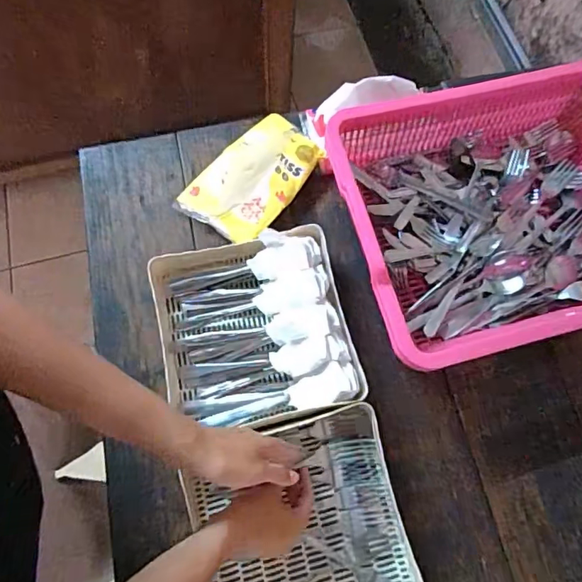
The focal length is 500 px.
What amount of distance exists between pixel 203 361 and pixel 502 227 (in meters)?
0.396

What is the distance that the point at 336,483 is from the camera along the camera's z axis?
22.98 inches

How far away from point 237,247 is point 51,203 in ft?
3.217

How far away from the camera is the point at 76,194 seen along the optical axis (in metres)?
1.356

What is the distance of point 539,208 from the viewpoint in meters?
0.640

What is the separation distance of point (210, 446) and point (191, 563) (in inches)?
3.99

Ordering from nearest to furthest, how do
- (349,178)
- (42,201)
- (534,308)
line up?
(349,178), (534,308), (42,201)

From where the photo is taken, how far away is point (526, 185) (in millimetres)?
642

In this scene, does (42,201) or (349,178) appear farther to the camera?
(42,201)

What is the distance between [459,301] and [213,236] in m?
0.319

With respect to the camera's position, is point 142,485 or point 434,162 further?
point 434,162

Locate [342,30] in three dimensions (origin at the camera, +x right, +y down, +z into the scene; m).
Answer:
(0.174, -0.889, 1.590)

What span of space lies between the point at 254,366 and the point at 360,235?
19.5cm

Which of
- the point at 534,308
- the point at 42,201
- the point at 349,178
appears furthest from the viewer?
the point at 42,201

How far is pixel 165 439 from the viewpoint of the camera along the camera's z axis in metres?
0.414

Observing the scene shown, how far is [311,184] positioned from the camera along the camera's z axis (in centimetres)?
68.6

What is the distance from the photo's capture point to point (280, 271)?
1.960 feet

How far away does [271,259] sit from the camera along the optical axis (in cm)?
59.8

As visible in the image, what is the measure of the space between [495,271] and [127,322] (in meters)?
0.449

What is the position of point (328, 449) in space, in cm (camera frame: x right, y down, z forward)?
(4.2, 17.4, 59.1)

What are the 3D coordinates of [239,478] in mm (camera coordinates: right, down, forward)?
(-43, 151, 435)

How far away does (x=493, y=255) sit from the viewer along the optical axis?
60.2 centimetres
